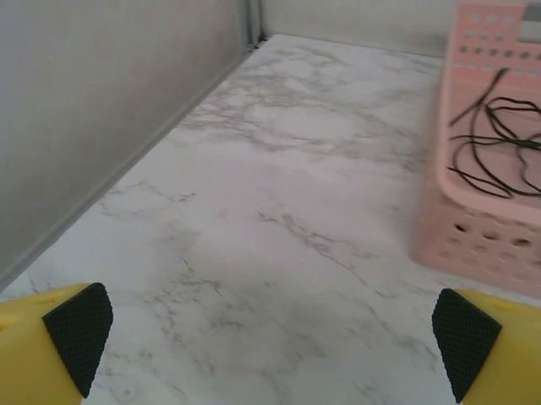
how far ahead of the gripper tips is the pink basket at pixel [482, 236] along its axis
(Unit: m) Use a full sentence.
The gripper's remaining advance to be level with the pink basket at pixel [482, 236] is 0.084 metres.
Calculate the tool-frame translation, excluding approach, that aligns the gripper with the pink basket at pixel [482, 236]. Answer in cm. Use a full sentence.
The sideways and vertical offset from the gripper's axis to the pink basket at pixel [482, 236] is 11.7 centimetres right and 3.4 centimetres down.
